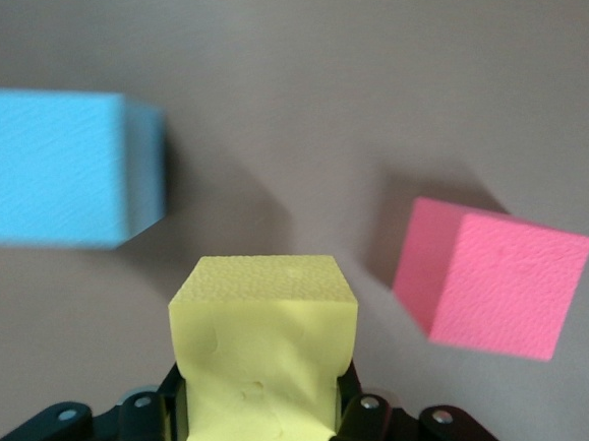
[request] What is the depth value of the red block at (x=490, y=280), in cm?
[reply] Close to 17.0 centimeters.
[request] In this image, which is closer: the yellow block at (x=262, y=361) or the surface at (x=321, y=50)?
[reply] The yellow block at (x=262, y=361), by the look of it.
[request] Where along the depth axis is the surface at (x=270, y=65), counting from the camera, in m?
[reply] 0.209 meters or so.
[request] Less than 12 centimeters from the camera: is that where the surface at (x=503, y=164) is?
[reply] No
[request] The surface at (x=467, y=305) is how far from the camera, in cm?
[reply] Around 17.1 centimeters.
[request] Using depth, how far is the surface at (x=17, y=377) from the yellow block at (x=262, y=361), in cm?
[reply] ~19.9 centimeters
